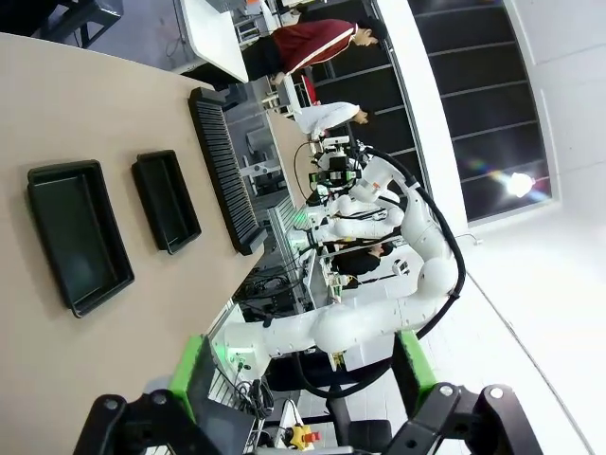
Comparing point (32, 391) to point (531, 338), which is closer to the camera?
point (32, 391)

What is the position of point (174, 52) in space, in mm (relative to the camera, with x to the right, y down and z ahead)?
(-949, -1425, 2318)

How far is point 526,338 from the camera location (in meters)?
2.756

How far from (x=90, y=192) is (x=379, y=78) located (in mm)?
5085

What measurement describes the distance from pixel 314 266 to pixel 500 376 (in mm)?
2050

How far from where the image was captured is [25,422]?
0.245 meters

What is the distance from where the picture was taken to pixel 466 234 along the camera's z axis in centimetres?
504.5

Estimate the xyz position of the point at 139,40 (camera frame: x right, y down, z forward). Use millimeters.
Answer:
(-1024, -1274, 1841)

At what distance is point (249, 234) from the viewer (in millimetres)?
1037

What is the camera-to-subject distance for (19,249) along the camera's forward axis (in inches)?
12.49

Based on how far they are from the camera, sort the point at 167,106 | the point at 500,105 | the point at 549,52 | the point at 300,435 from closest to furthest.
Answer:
the point at 167,106
the point at 300,435
the point at 549,52
the point at 500,105

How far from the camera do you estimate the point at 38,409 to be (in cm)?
27.2

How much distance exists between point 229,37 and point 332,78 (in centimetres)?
386.2

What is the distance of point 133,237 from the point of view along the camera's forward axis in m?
0.571

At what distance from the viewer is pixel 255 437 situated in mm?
933

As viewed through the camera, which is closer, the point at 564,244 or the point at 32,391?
the point at 32,391

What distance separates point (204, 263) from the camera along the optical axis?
2.695ft

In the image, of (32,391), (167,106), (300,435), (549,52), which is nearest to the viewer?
(32,391)

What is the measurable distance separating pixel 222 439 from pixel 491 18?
6.103m

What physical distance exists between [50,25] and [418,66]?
15.714 ft

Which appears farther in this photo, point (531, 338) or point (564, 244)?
point (564, 244)

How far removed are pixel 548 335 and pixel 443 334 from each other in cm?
117.4

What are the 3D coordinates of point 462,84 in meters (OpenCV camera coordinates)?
(2.533, -2.279, 4.468)
